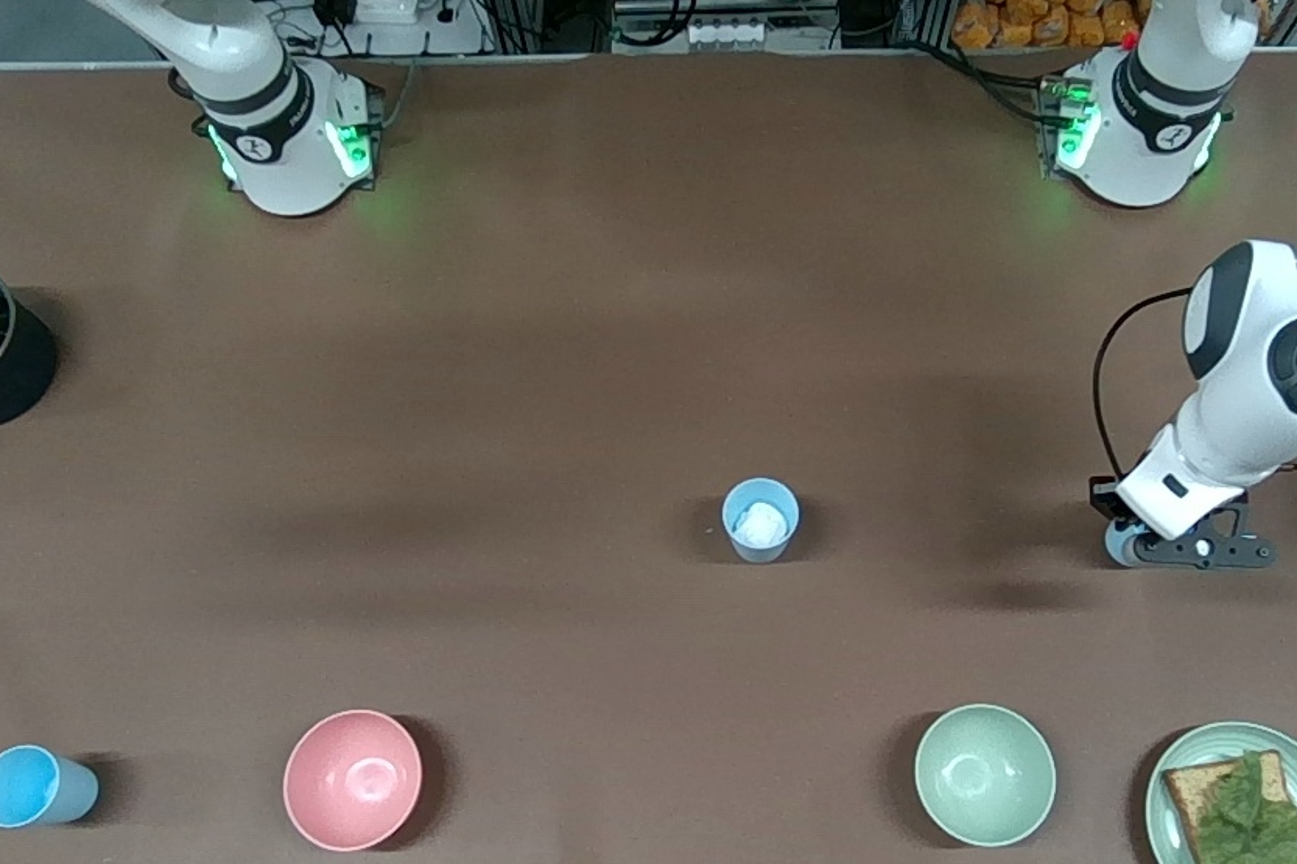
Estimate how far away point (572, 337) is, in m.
1.210
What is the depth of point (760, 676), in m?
1.065
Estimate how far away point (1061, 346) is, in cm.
119.3
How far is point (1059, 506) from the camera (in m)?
1.123
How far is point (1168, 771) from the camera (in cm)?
101.0
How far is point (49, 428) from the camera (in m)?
1.184
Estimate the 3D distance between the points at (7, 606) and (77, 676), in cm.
12.2
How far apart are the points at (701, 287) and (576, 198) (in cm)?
20.3
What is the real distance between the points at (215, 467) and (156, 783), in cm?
35.4
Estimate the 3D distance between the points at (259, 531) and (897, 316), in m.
0.777
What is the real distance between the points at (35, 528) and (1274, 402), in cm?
123.2
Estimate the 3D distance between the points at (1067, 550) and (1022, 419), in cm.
16.3
